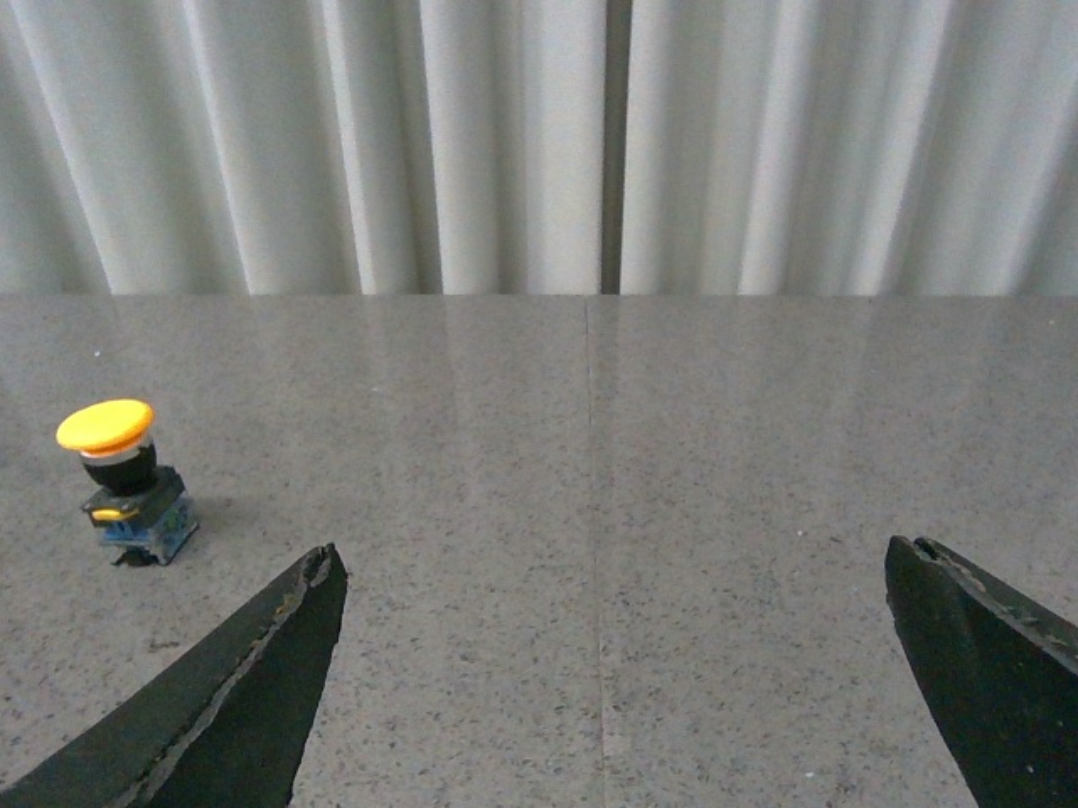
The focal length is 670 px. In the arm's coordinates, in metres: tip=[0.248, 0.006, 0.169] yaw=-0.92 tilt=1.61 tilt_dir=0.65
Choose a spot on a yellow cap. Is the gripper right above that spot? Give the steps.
Yellow cap: at (106, 428)
Going straight down, the gripper lands: below the image
Offset right in the image: about -0.205 m
Offset up in the image: about 0.181 m
Image right, in the arm's axes = (cos(yaw), sin(yaw)) = (cos(-0.92), sin(-0.92)) = (0.606, -0.796)
Image up, in the arm's axes = (-sin(yaw), cos(yaw)) = (0.796, 0.606)
Move = offset right * image right + offset up * image up = -0.205 * (0.606, -0.796) + 0.181 * (0.796, 0.606) = (0.020, 0.273) m
Goal = tip + move = (0.248, 0.006) + (0.020, 0.273) = (0.268, 0.279) m
Distance to move = sqrt(0.020^2 + 0.273^2) = 0.274 m
Lined up (within 0.02 m)? 0.274 >= 0.02, so no
